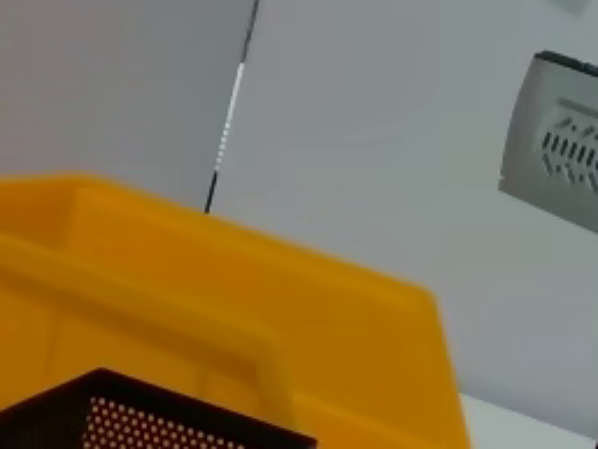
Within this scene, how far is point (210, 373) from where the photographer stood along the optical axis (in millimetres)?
480

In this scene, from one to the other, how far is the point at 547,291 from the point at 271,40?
24.8 cm

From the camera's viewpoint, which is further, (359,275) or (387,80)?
(387,80)

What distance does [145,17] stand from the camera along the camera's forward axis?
818mm

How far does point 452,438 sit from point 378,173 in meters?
0.36

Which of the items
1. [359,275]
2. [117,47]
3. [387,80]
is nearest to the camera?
[359,275]

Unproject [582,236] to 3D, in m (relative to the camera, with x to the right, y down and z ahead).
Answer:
(0.176, 0.008, 0.872)

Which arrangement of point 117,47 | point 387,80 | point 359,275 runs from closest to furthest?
point 359,275 → point 117,47 → point 387,80

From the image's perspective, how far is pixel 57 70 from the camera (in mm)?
748

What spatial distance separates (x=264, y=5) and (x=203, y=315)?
1.633 feet

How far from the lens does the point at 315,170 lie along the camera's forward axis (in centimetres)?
93.9

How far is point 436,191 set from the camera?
2.977 feet

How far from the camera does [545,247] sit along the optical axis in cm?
88.2

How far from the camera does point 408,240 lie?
91.8 centimetres

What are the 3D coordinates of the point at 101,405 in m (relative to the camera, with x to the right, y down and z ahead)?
(-0.058, 0.053, 0.428)

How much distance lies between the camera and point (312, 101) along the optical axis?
36.81 inches

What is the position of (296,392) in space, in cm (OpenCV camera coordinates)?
(-0.1, 7.1, 60.3)

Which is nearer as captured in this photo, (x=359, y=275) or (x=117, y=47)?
(x=359, y=275)

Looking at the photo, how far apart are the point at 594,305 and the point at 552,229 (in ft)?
0.18

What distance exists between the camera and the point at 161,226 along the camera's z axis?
2.077 ft

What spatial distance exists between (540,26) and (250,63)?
20.0cm

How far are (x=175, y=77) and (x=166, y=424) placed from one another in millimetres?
477
